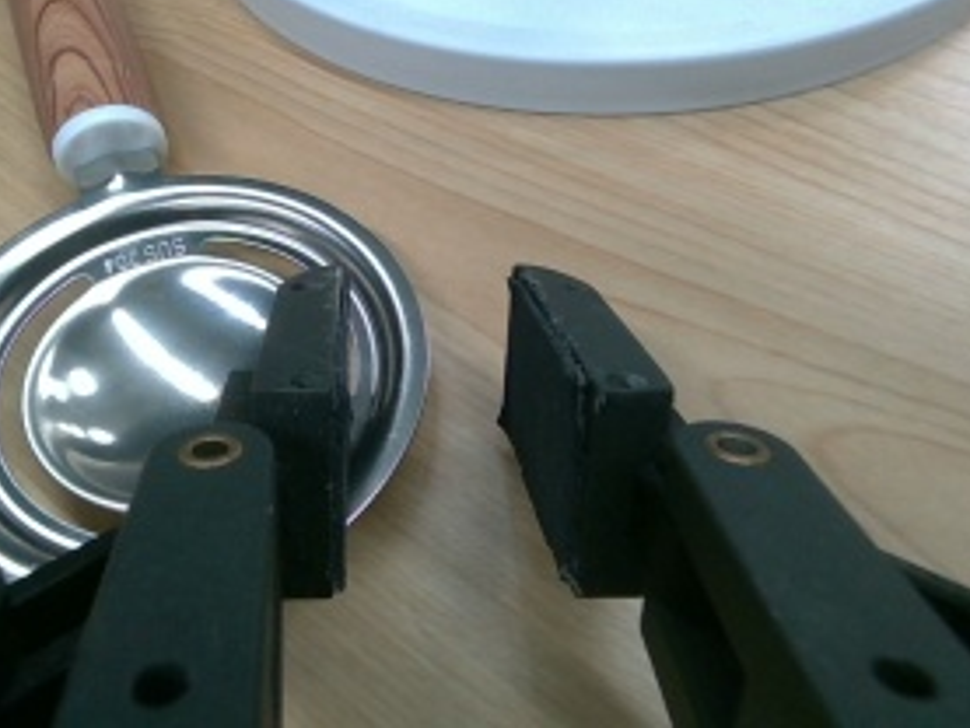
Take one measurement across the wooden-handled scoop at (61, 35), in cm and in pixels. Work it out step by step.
Physical size ≈ 1.9 cm
Edge pixels: (24, 47), (121, 17)
Size in pixels = √((121 − 24)² + (47 − 17)²) = 102 px
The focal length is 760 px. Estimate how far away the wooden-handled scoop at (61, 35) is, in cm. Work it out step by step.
Depth = focal length × physical size / size in pixels = 760 × 1.9 / 102 = 14.2 cm
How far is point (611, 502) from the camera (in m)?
0.073
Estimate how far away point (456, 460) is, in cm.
11.0
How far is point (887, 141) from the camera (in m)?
0.135
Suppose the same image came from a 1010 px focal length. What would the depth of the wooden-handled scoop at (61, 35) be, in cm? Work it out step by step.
Depth = focal length × physical size / size in pixels = 1010 × 1.9 / 102 = 18.8 cm
